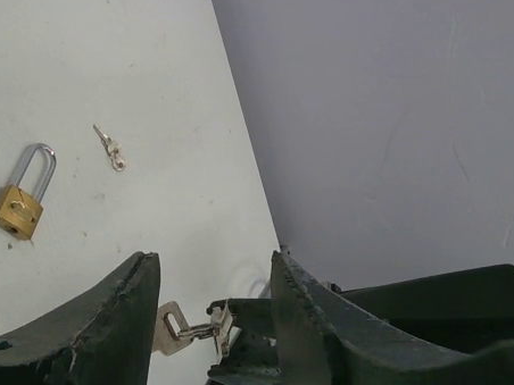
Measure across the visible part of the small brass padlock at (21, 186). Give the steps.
True span ≈ 2.6 cm
Edge pixels: (9, 180), (42, 197)
Apparent span = √((42 - 9)² + (197 - 180)²) = 37 px
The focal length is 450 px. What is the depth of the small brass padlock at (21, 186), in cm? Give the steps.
Distance from the camera = focal length × true span / apparent span = 450 × 2.6 / 37 = 31.6 cm
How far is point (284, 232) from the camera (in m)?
0.808
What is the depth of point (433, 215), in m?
0.707
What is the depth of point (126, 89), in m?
0.446
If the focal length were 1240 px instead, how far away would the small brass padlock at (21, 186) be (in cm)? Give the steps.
Distance from the camera = focal length × true span / apparent span = 1240 × 2.6 / 37 = 87.1 cm
